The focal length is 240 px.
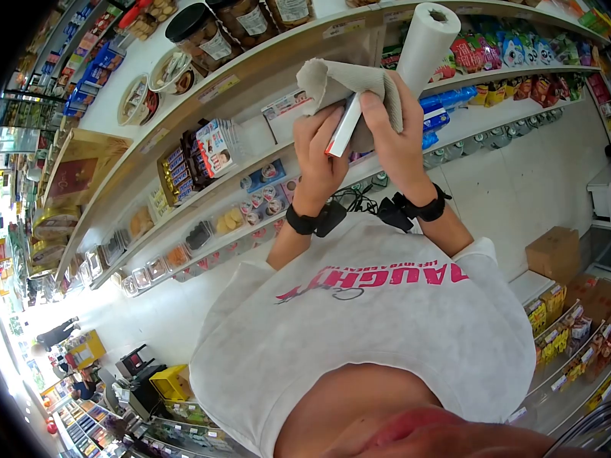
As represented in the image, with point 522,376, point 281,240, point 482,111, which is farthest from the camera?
point 482,111

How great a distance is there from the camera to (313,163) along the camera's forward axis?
25.4 cm

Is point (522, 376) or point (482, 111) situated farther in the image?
point (482, 111)

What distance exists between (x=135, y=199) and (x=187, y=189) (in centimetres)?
33.2

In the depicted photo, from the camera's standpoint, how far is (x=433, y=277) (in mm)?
273

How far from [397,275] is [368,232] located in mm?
166

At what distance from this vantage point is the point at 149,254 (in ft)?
4.84

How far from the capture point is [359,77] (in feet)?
0.55

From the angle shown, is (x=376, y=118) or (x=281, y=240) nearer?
(x=376, y=118)

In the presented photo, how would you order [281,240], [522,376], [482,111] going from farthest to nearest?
[482,111] → [281,240] → [522,376]

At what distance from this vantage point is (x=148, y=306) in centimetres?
208.5

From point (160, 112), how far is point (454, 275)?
0.71 meters

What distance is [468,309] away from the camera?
0.678ft

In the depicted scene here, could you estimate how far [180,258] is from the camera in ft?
4.09

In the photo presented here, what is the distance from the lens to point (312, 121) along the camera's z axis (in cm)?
23.6

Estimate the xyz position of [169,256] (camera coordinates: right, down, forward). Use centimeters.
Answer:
(-84.9, 16.4, 127.3)

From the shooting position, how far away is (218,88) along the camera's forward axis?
1.459 feet

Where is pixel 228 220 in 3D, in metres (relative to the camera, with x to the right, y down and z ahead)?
(-0.390, -0.042, 1.147)

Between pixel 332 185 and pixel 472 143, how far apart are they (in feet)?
4.84

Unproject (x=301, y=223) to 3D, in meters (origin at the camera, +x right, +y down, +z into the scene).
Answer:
(-0.007, -0.008, 0.370)

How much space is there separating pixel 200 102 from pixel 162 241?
1.22m

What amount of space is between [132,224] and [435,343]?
1124 mm
